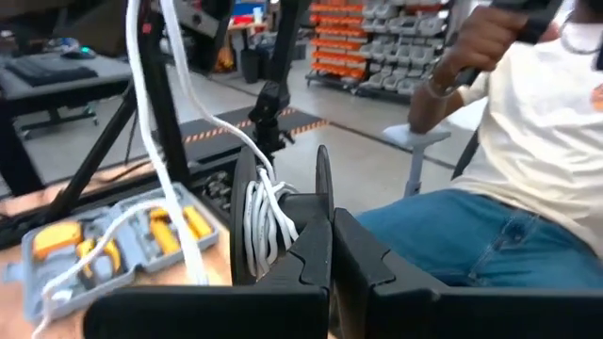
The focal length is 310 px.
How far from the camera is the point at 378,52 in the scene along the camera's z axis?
11.096ft

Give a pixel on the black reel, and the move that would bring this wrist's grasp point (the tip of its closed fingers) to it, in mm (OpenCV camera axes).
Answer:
[238, 217], offset (-36, -1, 14)

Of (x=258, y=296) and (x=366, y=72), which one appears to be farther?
(x=366, y=72)

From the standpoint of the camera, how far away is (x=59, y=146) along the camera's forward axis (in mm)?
2712

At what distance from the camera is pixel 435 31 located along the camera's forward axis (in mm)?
2945

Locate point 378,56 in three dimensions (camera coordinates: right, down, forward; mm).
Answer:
(827, -1297, 3387)

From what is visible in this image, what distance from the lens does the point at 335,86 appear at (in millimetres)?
3934

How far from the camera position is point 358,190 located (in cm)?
196.4

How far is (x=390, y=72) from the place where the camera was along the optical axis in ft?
11.16

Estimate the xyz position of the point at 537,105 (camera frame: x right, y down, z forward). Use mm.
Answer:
(508, -145, 656)

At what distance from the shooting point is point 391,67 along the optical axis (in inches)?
133.86

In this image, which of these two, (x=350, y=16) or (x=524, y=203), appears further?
(x=350, y=16)

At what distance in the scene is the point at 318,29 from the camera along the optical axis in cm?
382.6

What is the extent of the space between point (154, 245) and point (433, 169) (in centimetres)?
203.1

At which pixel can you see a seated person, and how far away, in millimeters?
(528, 169), 674 millimeters

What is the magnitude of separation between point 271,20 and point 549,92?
4752mm

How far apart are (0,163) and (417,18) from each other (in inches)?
130.45

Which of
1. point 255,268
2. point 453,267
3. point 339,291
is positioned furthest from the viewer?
point 453,267

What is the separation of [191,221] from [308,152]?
1976mm
